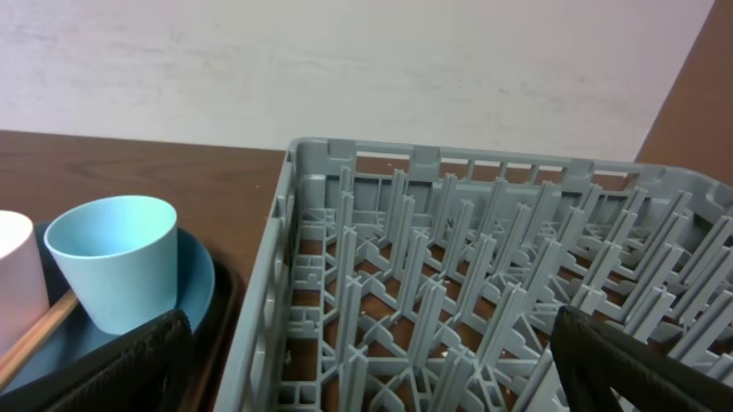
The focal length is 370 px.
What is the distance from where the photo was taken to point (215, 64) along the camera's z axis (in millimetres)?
535

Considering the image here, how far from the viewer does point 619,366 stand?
2.81 inches

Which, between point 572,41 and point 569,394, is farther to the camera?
point 572,41

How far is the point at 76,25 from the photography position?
497 mm

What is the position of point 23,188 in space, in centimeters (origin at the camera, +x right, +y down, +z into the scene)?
(-39.9, -1.9, 43.2)

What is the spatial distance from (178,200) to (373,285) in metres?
0.27

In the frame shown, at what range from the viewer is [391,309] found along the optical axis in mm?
324

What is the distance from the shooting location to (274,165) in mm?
556

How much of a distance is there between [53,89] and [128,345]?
2.113ft

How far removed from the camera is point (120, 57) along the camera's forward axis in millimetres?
520

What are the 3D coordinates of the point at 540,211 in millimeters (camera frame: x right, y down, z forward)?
(196, 7, 411)

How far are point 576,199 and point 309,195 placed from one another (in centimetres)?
32.0

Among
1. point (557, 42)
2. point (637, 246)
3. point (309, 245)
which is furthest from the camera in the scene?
point (557, 42)

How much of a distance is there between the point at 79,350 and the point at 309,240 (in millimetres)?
211

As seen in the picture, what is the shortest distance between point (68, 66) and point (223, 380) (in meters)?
0.58

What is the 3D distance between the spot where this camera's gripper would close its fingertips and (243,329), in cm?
10.0

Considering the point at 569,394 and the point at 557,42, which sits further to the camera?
the point at 557,42

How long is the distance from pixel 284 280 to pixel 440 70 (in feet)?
1.40

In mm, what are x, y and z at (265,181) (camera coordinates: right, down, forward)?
(-134, -32, 510)

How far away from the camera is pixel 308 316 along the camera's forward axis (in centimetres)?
29.8

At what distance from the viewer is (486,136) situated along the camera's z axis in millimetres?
628

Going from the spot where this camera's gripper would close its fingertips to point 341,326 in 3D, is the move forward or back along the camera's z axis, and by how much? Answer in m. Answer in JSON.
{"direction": "forward", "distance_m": 0.143}

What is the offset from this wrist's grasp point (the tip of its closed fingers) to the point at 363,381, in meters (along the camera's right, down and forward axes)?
(0.000, 0.053, 0.089)

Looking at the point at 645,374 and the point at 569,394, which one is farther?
the point at 569,394

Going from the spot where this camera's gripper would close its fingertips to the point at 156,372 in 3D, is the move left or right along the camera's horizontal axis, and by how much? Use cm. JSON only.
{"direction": "left", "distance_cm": 4.5}

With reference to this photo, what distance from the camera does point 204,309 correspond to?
251 millimetres

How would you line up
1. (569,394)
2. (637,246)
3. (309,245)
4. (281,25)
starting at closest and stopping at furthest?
1. (569,394)
2. (309,245)
3. (637,246)
4. (281,25)
